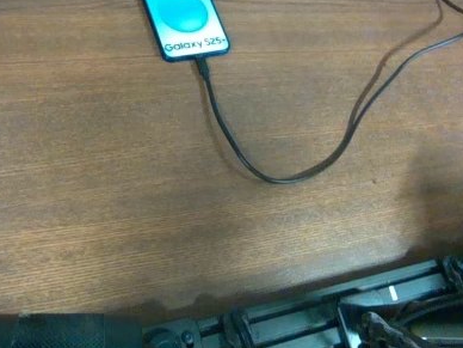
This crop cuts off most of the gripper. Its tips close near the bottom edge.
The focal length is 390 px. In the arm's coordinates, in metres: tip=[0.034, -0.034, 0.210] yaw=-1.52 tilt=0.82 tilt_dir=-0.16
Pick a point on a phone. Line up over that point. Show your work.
Phone: pixel (189, 31)
Going straight down, the gripper lands at: (113, 339)
Offset right in the picture ≈ 0.056 m
Offset up in the picture ≈ 0.304 m
Picture right, in the arm's axes = (cos(yaw), sin(yaw)) = (cos(-1.52), sin(-1.52)) = (0.051, -0.999)
Picture up, in the arm's axes = (-sin(yaw), cos(yaw)) = (0.999, 0.051)
Move = offset right * picture right + offset up * picture up = 0.056 * (0.051, -0.999) + 0.304 * (0.999, 0.051) = (0.307, -0.040) m
New position = tip + move = (0.034, -0.034) + (0.307, -0.040) = (0.341, -0.074) m
Length of the move = sqrt(0.307^2 + (-0.040)^2) = 0.310 m
Lined up before the move (within 0.02 m)? 0.310 >= 0.02, so no
